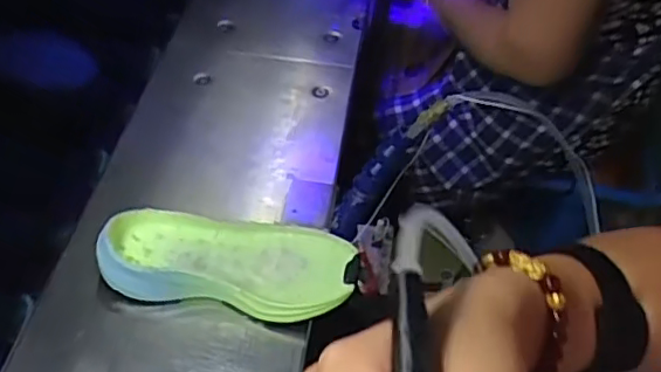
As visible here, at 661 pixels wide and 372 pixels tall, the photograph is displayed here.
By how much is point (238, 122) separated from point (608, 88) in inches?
18.14

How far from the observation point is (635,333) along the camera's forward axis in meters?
0.32

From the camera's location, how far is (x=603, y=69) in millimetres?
803

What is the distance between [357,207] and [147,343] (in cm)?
21.4

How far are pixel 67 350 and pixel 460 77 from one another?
0.59 meters

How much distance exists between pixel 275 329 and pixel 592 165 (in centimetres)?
57.5

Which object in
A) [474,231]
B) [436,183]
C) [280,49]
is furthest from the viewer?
[474,231]

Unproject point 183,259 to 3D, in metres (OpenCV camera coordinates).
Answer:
(-0.127, 0.063, 0.586)

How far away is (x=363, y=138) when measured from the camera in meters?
1.05

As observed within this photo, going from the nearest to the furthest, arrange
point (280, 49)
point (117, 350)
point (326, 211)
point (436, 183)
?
point (117, 350)
point (326, 211)
point (280, 49)
point (436, 183)

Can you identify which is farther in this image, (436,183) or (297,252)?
(436,183)

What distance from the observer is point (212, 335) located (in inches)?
23.06

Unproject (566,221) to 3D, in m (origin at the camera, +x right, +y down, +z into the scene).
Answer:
(0.398, 0.060, 1.115)

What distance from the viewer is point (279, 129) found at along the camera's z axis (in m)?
0.76

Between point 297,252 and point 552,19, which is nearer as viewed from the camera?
point 297,252

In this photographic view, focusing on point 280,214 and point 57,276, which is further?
point 280,214

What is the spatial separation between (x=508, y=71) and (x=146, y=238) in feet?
1.55

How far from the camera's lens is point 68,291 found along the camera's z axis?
2.003ft

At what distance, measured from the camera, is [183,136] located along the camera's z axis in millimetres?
748

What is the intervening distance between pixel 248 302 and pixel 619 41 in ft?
1.73

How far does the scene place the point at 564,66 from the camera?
2.594ft

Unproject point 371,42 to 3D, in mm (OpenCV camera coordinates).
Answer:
(56, -196, 914)

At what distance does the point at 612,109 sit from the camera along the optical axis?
0.85 m
